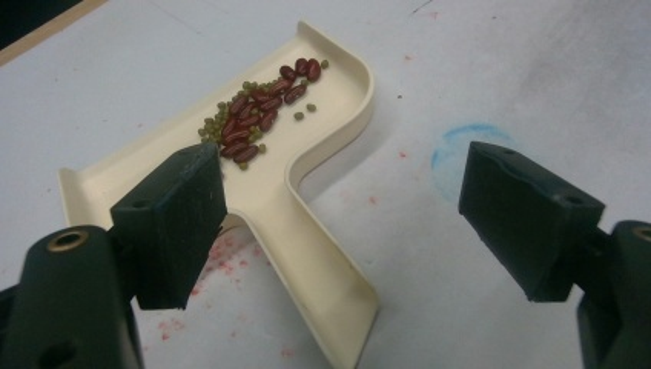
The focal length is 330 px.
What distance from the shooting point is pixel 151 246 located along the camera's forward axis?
0.071 meters

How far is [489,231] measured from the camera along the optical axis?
9.4 cm

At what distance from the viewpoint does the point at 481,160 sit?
95 millimetres

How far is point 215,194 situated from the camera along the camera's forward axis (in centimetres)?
9.9

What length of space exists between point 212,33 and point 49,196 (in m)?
0.162

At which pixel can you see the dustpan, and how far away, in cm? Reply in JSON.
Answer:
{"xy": [307, 231], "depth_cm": 15.4}

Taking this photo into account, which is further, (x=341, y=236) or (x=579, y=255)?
(x=341, y=236)

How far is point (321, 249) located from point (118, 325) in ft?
0.336

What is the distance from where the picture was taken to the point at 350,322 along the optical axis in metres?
0.130

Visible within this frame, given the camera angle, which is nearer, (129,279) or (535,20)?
(129,279)

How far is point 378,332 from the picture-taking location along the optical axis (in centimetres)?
12.6

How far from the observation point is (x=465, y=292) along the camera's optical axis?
0.127 m

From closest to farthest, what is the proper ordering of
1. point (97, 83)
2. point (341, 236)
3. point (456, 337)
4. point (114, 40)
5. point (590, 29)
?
point (456, 337)
point (341, 236)
point (590, 29)
point (97, 83)
point (114, 40)

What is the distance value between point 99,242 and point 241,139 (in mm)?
127

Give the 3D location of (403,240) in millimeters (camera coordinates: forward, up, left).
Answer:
(143, -24, -34)

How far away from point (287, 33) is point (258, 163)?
11.5 centimetres

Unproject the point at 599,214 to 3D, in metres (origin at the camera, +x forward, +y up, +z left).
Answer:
(0.070, -0.006, -0.058)

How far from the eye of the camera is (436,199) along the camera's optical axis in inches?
5.88
